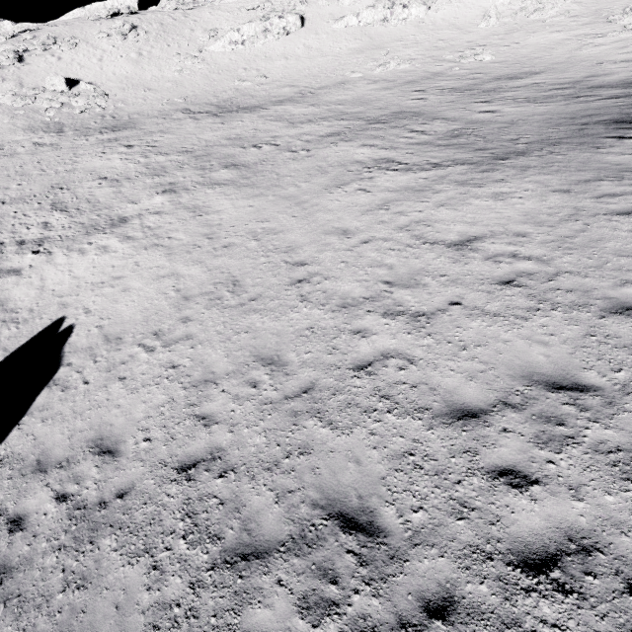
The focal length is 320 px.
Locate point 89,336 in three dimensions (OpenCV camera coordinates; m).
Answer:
(-7.75, 0.69, 10.80)

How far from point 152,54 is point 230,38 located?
9849 millimetres

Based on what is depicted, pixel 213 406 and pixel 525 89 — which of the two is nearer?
pixel 213 406

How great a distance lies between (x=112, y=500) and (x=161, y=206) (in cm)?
1447

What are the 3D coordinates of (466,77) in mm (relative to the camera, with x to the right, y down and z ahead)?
(13202, -20907, 27703)

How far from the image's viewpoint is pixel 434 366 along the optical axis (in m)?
6.59

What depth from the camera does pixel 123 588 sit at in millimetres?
5062

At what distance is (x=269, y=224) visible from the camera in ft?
44.2

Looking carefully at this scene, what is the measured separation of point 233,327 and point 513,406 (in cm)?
712

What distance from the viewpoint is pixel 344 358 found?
749cm

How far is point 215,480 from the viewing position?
605cm

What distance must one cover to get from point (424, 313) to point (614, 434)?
4.01m

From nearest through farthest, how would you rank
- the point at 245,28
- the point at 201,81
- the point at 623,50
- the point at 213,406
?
the point at 213,406 < the point at 623,50 < the point at 201,81 < the point at 245,28

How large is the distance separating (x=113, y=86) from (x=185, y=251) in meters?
36.0

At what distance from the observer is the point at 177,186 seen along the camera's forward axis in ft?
59.5

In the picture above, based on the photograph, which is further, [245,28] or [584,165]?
[245,28]

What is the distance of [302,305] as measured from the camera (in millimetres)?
9289

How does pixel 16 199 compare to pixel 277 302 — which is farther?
pixel 16 199

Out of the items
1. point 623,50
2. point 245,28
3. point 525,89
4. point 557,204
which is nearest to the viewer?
point 557,204

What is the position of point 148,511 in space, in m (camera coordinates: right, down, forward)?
(-3.16, 3.68, 5.96)

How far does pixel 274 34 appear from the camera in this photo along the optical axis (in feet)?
130

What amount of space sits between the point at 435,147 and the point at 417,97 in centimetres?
1358

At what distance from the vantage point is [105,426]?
7.82 m
